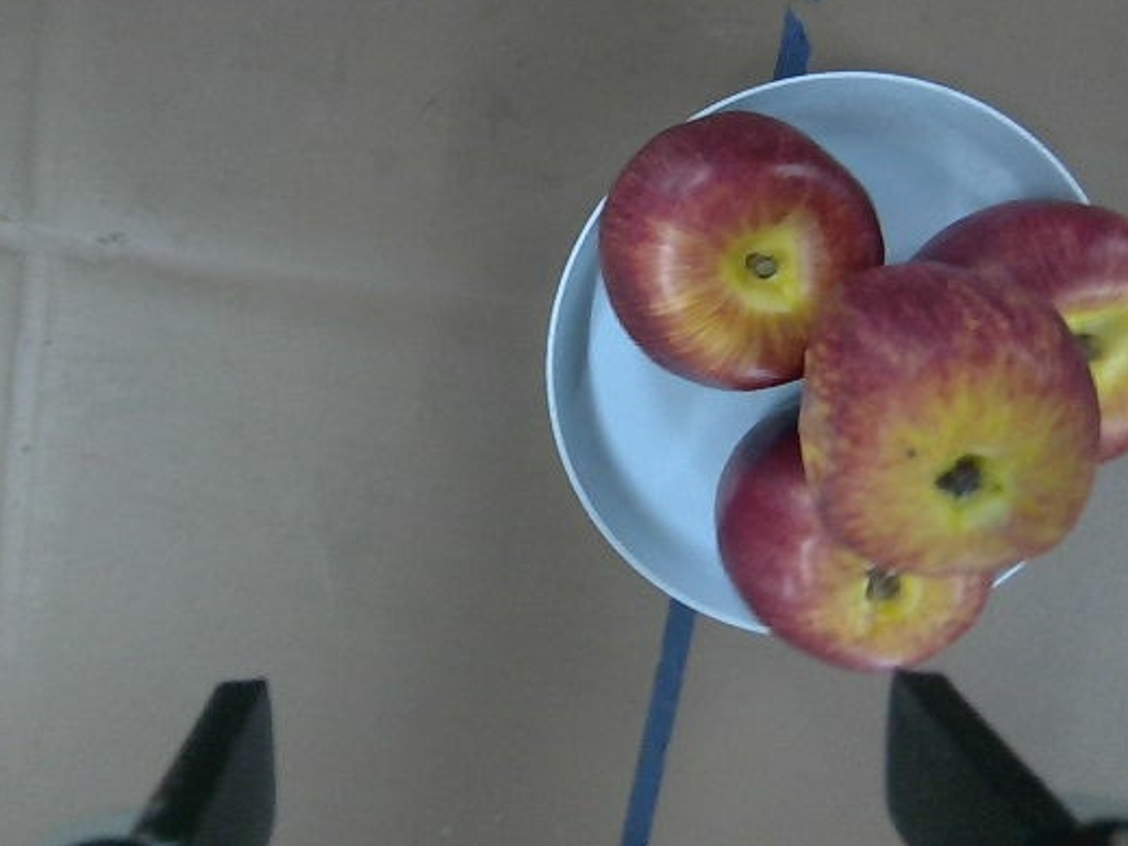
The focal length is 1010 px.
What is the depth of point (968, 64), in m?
0.319
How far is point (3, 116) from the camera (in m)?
0.328
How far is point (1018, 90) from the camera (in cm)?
32.0
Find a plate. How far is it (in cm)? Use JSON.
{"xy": [648, 438], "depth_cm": 33.4}
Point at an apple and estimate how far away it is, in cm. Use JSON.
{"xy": [735, 220], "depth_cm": 25.6}
